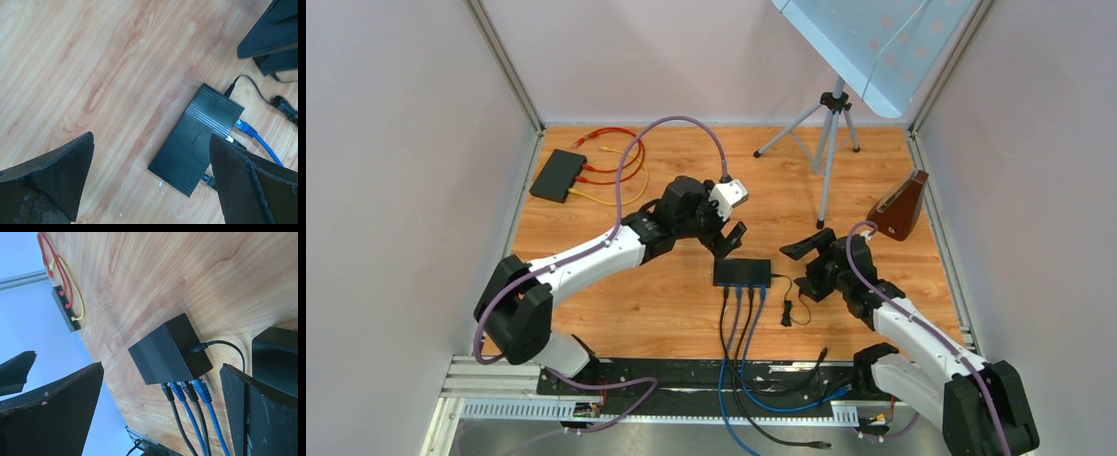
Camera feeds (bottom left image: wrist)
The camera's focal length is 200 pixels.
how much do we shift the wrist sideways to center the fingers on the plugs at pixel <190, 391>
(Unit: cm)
right by 3.3 centimeters
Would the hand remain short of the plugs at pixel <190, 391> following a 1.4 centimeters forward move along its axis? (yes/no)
yes
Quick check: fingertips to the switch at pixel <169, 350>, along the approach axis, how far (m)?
0.048 meters
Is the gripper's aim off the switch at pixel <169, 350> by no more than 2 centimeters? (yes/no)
no
